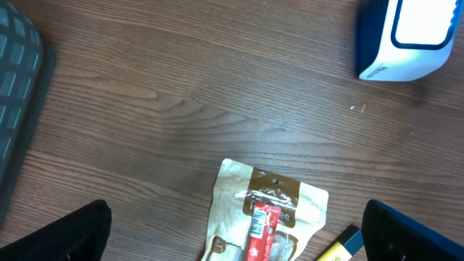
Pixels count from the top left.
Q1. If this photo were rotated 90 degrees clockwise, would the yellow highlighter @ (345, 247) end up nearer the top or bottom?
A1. bottom

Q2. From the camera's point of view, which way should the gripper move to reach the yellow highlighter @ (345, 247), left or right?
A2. right

